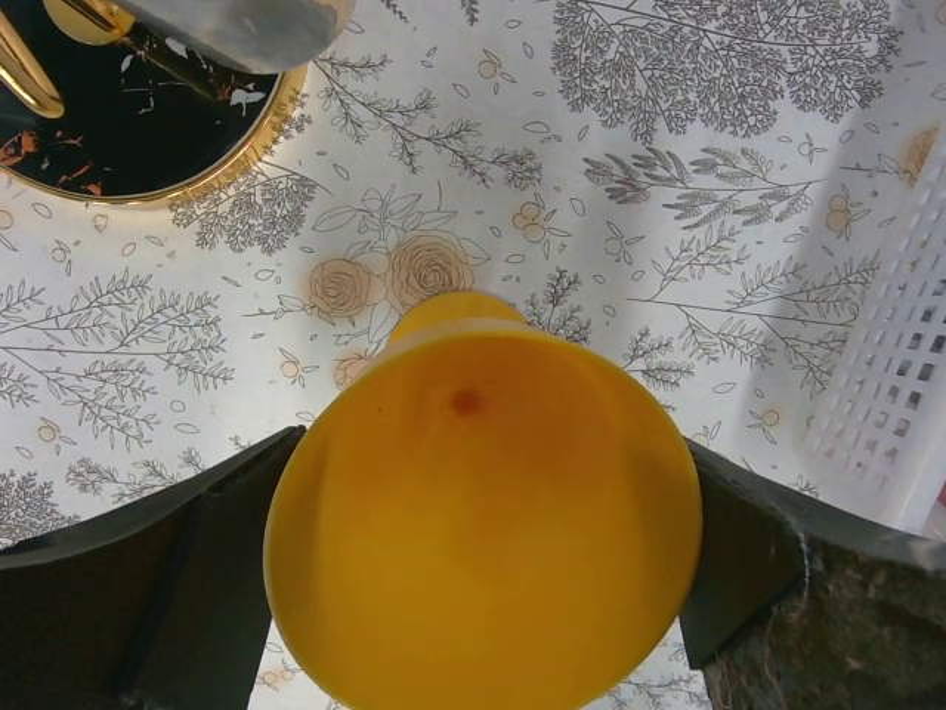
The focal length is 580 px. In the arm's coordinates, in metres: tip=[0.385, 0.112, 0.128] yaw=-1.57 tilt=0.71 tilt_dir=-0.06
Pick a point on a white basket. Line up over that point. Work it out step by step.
White basket: at (875, 440)
Going straight down, the gripper lands at: (475, 433)
Gap right in the image ~ 0.147 m
Gap up in the image ~ -0.020 m
Image right, in the arm's axes = (cos(yaw), sin(yaw)) = (cos(-1.57), sin(-1.57)) = (0.001, -1.000)
Image up, in the arm's axes = (-sin(yaw), cos(yaw)) = (1.000, 0.001)
Move = gap right * image right + gap up * image up = 0.147 * (0.001, -1.000) + (-0.020) * (1.000, 0.001) = (-0.020, -0.147) m
Goal = tip + move = (0.385, 0.112) + (-0.020, -0.147) = (0.365, -0.035) m
Distance to move = sqrt((-0.020)**2 + (-0.147)**2) = 0.148 m
Lined up to begin with (within 0.02 m)? 0.148 >= 0.02, so no
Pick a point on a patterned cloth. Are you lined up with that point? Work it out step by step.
Patterned cloth: at (677, 178)
Going straight down, the gripper lands at: (475, 433)
Gap right in the image ~ 0.097 m
Gap up in the image ~ 0.081 m
Image right, in the arm's axes = (cos(yaw), sin(yaw)) = (cos(-1.57), sin(-1.57)) = (0.001, -1.000)
Image up, in the arm's axes = (-sin(yaw), cos(yaw)) = (1.000, 0.001)
Move = gap right * image right + gap up * image up = 0.097 * (0.001, -1.000) + 0.081 * (1.000, 0.001) = (0.081, -0.097) m
Goal = tip + move = (0.385, 0.112) + (0.081, -0.097) = (0.466, 0.015) m
Distance to move = sqrt(0.081**2 + (-0.097)**2) = 0.126 m
Lined up (within 0.02 m)? 0.126 >= 0.02, so no
